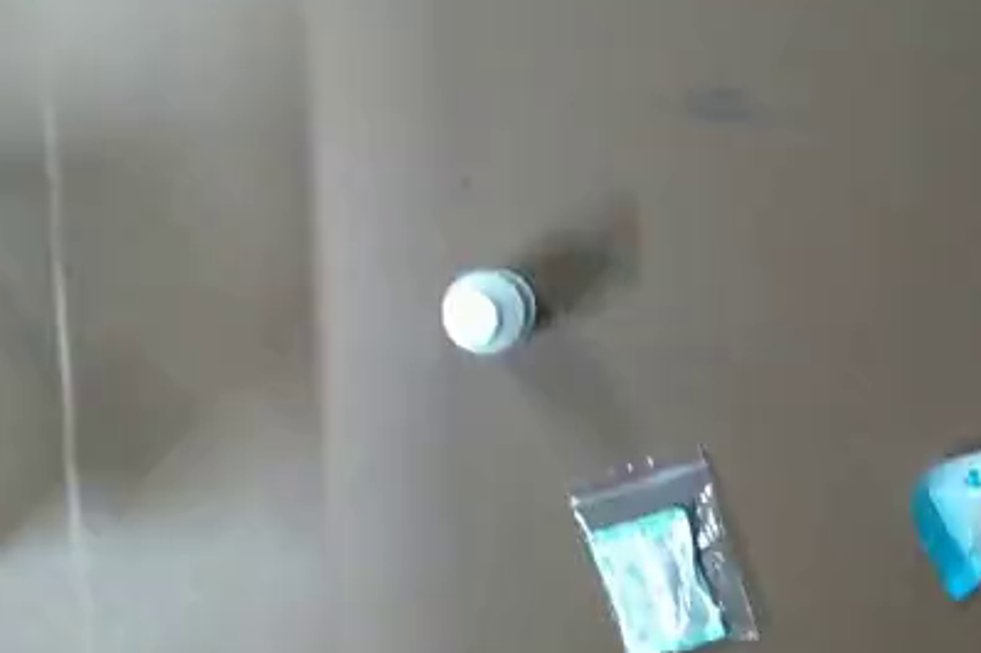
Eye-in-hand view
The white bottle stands 3.8 inches high.
